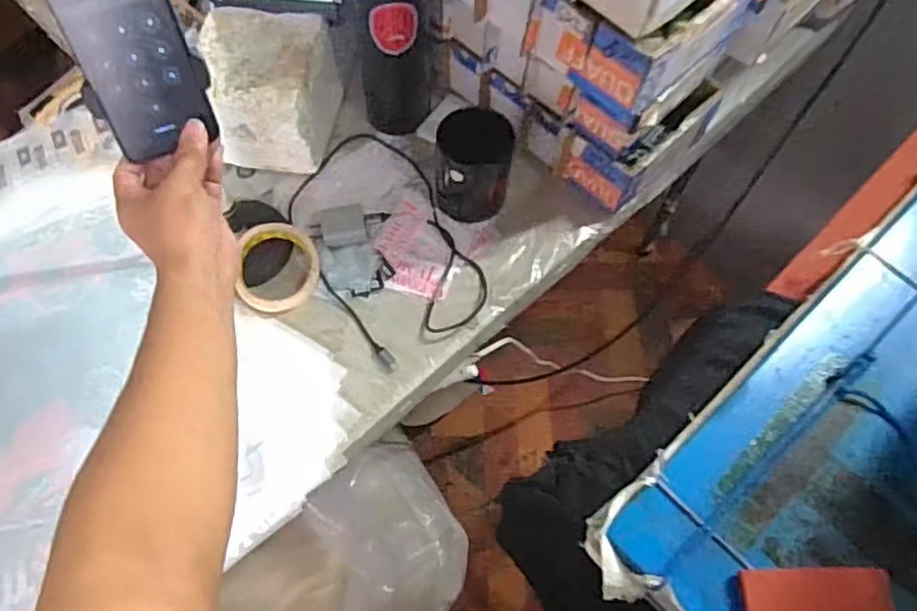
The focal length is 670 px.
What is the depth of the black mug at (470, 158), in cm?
72.5
